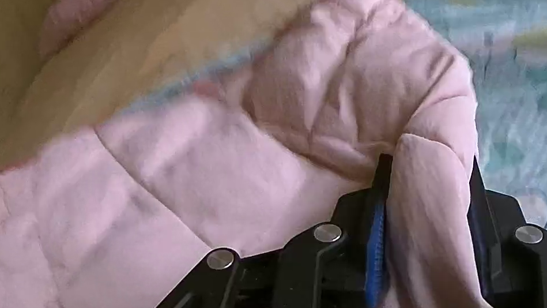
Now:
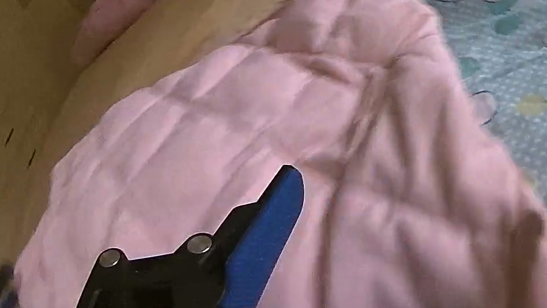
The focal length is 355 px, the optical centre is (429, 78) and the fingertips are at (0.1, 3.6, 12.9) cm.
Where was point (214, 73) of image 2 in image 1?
[172, 139]
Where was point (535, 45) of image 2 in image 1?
out of view
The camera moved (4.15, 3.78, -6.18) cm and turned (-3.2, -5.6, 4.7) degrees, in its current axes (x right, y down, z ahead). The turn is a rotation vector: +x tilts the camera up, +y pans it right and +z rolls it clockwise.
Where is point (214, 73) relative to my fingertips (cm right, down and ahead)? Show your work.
Same point in image 1: (172, 139)
Lens distortion: too large to triangulate
Depth ≈ 20.8 cm
Right of the camera ≈ -14.5 cm
Down from the camera ≈ -0.4 cm
Offset = (right, down, depth) − fingertips = (-14.5, -0.4, 20.8) − (0.1, 3.6, 12.9) = (-14.6, -4.0, 7.9) cm
Would the fingertips close on that exact spot? no
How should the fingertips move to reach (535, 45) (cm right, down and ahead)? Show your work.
Same point in image 1: out of view, so can't triangulate
Depth ≈ 25.4 cm
Right of the camera ≈ 7.9 cm
Down from the camera ≈ -2.5 cm
Offset = (right, down, depth) − fingertips = (7.9, -2.5, 25.4) − (0.1, 3.6, 12.9) = (7.8, -6.1, 12.5) cm
Would the fingertips close on that exact spot? no
